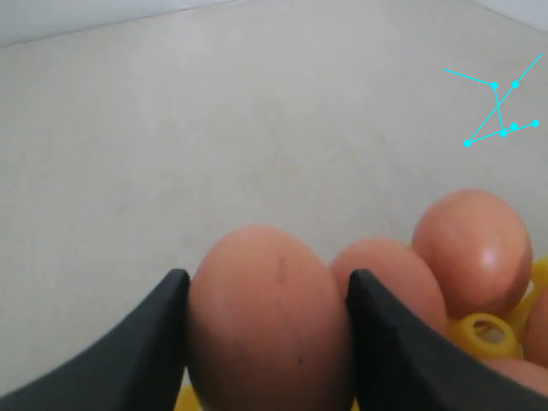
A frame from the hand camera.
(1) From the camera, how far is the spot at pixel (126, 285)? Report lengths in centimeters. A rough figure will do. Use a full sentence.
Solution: Looking through the camera, the spot at pixel (126, 285) is about 24 cm away.
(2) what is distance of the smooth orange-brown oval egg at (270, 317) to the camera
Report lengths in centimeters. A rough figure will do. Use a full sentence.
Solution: From the viewpoint of this photo, the smooth orange-brown oval egg at (270, 317) is 9 cm away.
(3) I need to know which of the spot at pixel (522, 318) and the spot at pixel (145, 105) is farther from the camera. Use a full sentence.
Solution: Comparing the spot at pixel (145, 105) and the spot at pixel (522, 318), the more distant object is the spot at pixel (145, 105).
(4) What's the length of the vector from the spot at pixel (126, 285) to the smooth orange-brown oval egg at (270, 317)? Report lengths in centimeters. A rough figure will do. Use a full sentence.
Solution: The straight-line distance between the spot at pixel (126, 285) and the smooth orange-brown oval egg at (270, 317) is 17 cm.
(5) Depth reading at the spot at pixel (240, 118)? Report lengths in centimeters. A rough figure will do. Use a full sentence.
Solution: In this image, the depth of the spot at pixel (240, 118) is roughly 37 cm.
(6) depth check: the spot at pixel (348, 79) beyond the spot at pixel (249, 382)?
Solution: yes
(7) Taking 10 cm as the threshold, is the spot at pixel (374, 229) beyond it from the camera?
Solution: yes
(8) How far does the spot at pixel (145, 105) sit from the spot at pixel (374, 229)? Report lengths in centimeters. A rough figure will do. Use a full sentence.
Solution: The actual distance between the spot at pixel (374, 229) and the spot at pixel (145, 105) is close to 27 cm.
